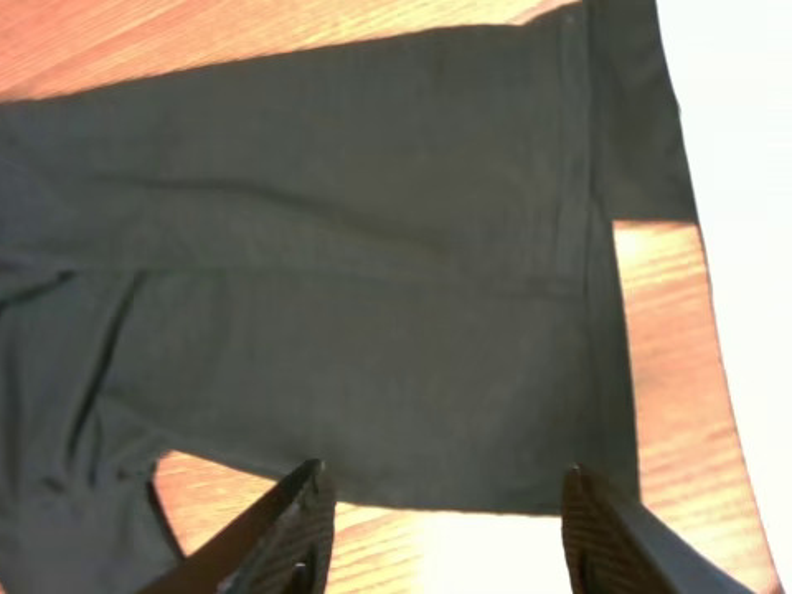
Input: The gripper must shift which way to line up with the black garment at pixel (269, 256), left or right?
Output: Left
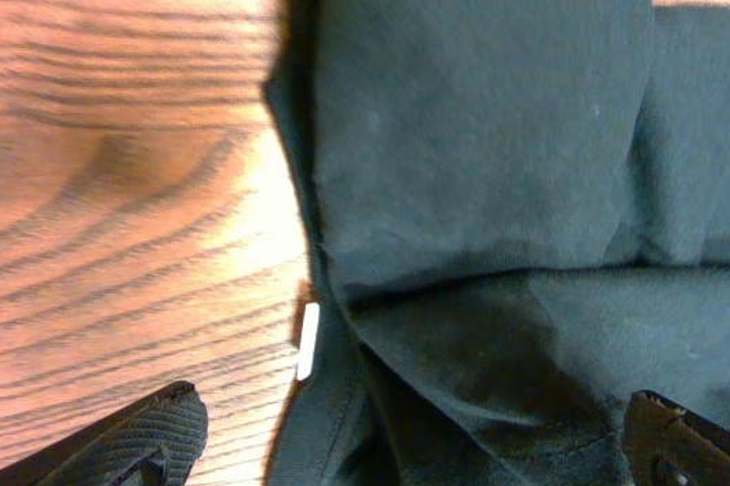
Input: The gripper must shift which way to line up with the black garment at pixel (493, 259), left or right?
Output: Right
